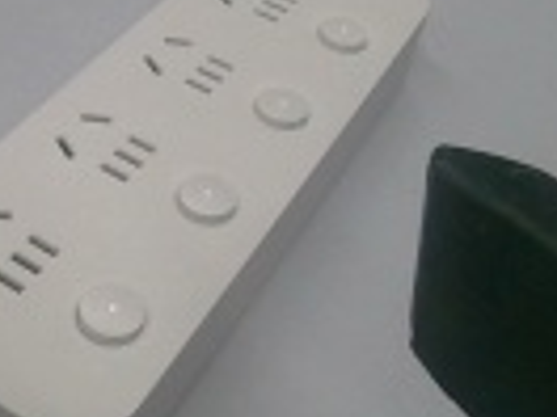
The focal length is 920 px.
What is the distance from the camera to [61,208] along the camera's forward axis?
0.684 ft

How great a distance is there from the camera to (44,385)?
17.7 cm

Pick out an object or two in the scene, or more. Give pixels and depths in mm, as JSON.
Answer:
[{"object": "strip", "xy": [263, 44], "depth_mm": 269}]

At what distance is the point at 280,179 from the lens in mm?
233

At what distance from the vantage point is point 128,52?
252 mm

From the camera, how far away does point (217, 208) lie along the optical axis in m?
0.22

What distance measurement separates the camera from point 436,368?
0.10m

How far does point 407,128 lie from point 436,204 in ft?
0.68

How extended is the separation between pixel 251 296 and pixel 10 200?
0.215ft

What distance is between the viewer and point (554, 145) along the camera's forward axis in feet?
1.05

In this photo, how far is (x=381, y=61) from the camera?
27.8cm

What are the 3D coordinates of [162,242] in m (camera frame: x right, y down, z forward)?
(-0.027, 0.008, 0.209)

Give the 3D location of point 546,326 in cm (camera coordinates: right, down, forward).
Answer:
(2.2, 1.0, 8.8)

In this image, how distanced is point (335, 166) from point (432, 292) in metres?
0.17

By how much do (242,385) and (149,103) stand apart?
0.07m
